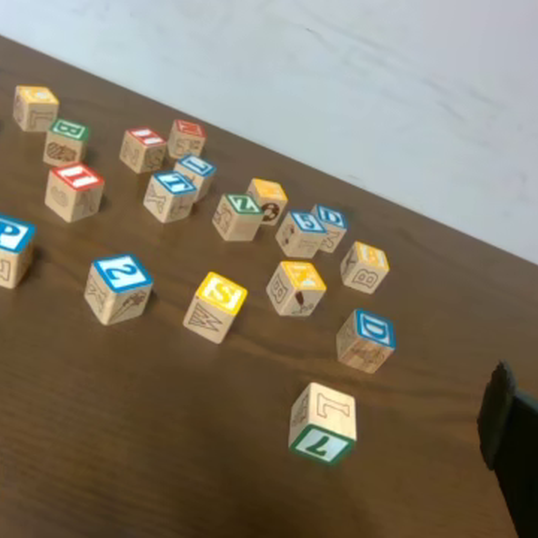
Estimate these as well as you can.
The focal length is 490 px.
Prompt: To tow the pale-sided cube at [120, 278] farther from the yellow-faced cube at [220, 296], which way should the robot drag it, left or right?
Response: Left.

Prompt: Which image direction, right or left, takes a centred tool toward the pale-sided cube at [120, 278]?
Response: Left.

